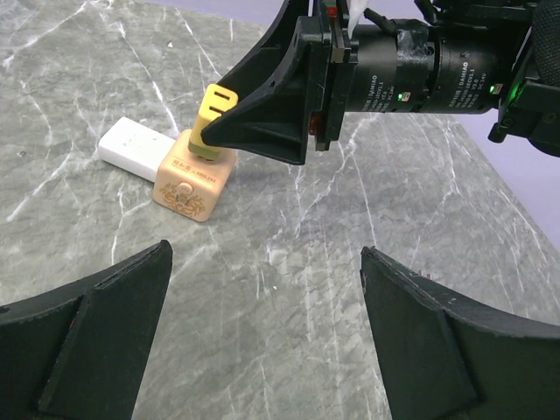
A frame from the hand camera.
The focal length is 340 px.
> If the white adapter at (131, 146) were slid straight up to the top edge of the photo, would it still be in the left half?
yes
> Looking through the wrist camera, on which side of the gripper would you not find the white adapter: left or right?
right
